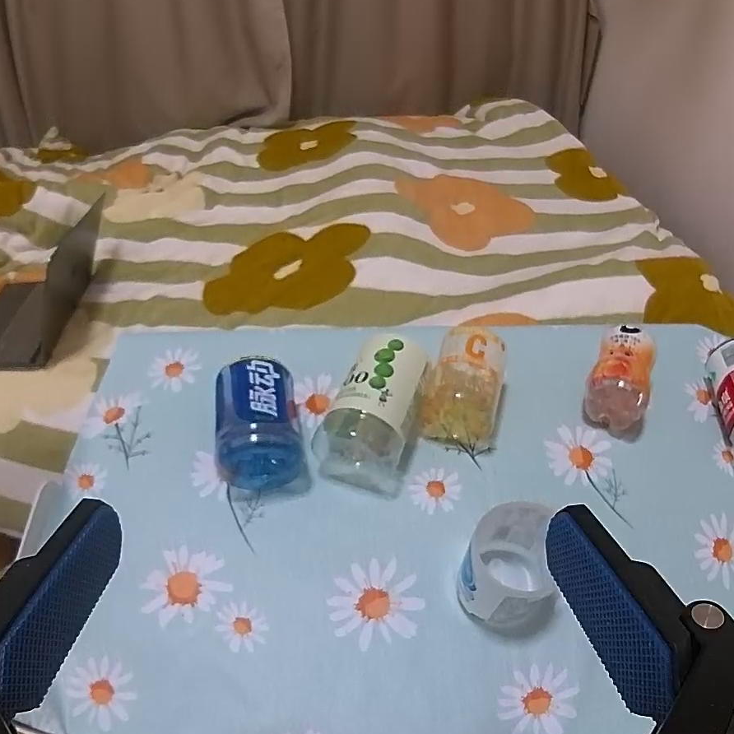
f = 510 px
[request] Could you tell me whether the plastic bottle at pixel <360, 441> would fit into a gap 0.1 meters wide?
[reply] Yes.
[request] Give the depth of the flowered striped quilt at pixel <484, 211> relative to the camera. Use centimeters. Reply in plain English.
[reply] The distance from the camera to the flowered striped quilt at pixel <484, 211> is 100.3 centimeters.
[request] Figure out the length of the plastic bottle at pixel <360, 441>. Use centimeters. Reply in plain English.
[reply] The physical length of the plastic bottle at pixel <360, 441> comes to roughly 12.1 centimeters.
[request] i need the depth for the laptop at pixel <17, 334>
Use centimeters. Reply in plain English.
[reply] The camera sees the laptop at pixel <17, 334> at a depth of 79.5 centimeters.
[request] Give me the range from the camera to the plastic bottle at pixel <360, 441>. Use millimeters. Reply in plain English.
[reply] The plastic bottle at pixel <360, 441> appears at a camera distance of 354 millimeters.
